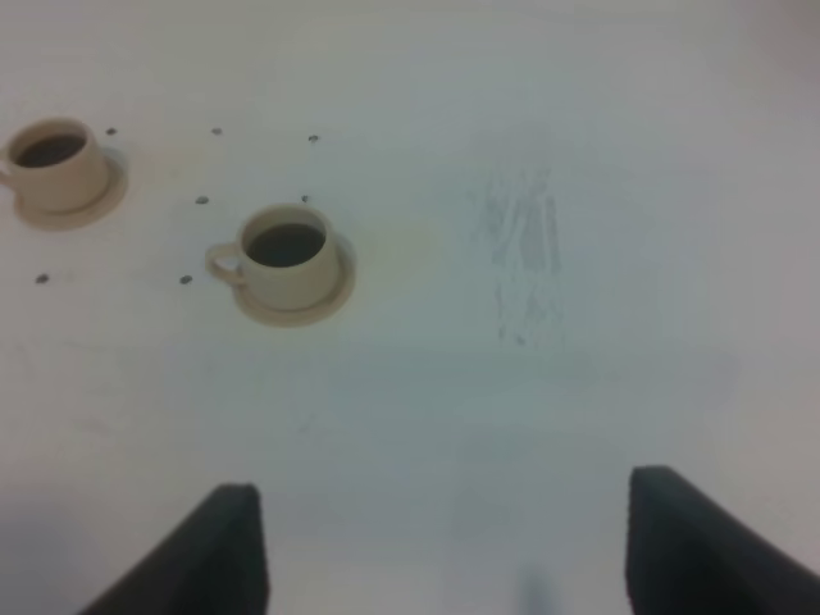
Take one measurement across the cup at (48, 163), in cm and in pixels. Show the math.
Real span ≈ 6.4 cm
Edge pixels: (30, 126), (73, 211)
Span in the image = sqrt((73 - 30)^2 + (211 - 126)^2) = 95 px
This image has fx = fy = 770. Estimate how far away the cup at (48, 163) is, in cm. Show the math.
Depth = focal length * real span / span in the image = 770 * 6.4 / 95 = 51.9 cm
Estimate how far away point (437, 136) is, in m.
0.561
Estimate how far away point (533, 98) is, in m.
0.586
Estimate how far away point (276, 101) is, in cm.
59.7
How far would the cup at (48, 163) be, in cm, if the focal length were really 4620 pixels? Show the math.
Depth = focal length * real span / span in the image = 4620 * 6.4 / 95 = 311.2 cm
